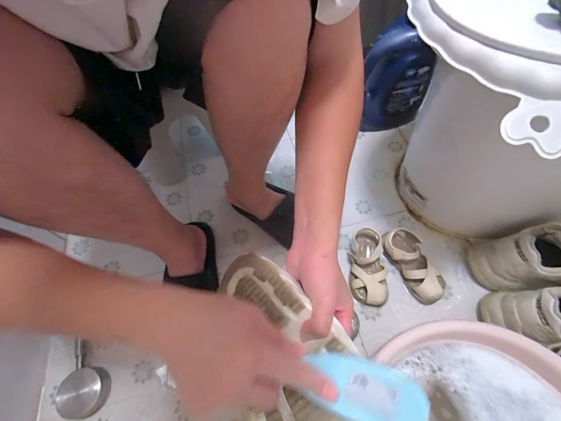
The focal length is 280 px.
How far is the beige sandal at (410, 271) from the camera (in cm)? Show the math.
Opposite edges: (392, 230), (436, 301)
Real size ≈ 17.2 cm
Size in the image = √((436 − 392)² + (301 − 230)²) = 84 px
Distance = focal length × real size ÷ size in the image = 280 × 17.2 ÷ 84 = 57.3 cm
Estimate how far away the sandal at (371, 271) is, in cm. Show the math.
Opposite edges: (364, 227), (373, 306)
Real size ≈ 16.2 cm
Size in the image = √((373 − 364)² + (306 − 227)²) = 80 px
Distance = focal length × real size ÷ size in the image = 280 × 16.2 ÷ 80 = 56.7 cm
